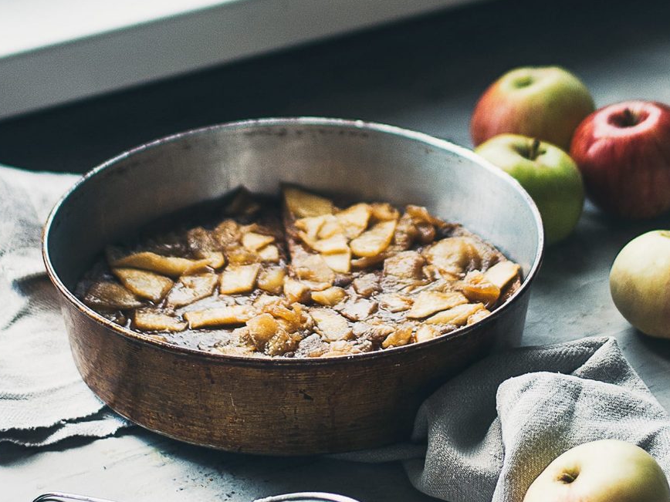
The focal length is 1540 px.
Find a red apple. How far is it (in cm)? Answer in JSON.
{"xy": [636, 157], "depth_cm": 91.9}
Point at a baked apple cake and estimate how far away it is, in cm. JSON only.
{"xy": [301, 277], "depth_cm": 82.6}
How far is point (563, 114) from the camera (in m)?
0.97
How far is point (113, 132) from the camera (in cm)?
106.0
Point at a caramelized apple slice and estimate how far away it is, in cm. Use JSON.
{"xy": [159, 263], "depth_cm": 83.1}
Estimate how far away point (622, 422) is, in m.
0.74
